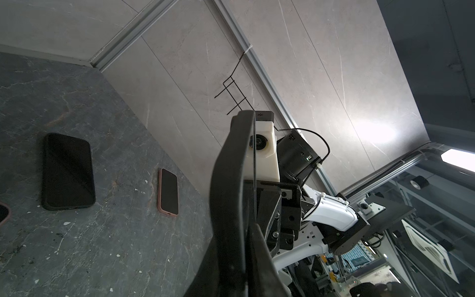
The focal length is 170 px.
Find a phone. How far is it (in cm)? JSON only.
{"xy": [167, 206], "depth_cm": 49.5}
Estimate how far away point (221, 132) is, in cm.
71.0
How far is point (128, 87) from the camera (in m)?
0.660
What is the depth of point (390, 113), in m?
0.683
